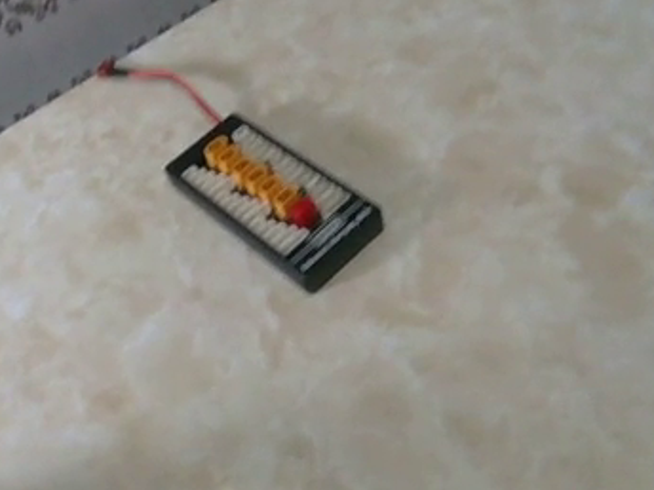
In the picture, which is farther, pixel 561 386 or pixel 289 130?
pixel 289 130

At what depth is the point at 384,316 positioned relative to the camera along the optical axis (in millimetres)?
437

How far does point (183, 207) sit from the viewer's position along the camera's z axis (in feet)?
1.671

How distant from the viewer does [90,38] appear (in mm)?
647

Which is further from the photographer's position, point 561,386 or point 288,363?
point 288,363

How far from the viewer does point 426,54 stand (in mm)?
565

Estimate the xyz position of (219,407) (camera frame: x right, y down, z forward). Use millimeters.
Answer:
(-61, 92, 417)

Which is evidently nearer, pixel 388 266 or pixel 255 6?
pixel 388 266

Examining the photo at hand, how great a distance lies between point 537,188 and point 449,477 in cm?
19.3

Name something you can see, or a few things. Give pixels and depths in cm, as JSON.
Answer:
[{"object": "marble table", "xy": [578, 232], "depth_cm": 45.2}]

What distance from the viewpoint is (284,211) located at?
1.532ft

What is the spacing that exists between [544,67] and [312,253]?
0.225 meters

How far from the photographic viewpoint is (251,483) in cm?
38.8

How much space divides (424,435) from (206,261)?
0.587ft

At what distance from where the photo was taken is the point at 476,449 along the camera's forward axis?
384 mm

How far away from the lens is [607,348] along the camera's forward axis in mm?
407

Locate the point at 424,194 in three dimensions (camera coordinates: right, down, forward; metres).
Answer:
(0.062, -0.032, 0.486)

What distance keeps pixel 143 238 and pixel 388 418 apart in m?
0.208
